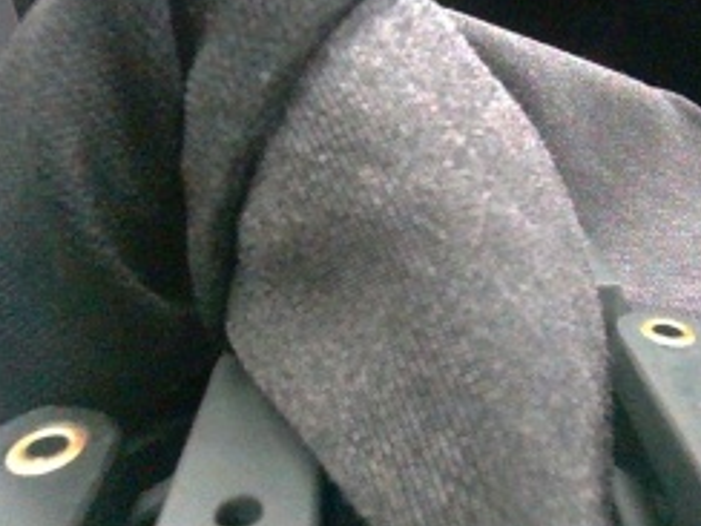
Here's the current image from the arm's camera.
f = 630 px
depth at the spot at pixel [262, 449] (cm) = 6.4
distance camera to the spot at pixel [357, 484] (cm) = 6.1
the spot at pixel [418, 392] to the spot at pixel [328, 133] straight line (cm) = 2.9
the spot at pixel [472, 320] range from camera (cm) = 6.3
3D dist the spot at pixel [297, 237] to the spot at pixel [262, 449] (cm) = 2.2
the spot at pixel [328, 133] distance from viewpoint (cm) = 6.7
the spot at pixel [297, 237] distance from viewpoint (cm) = 6.8
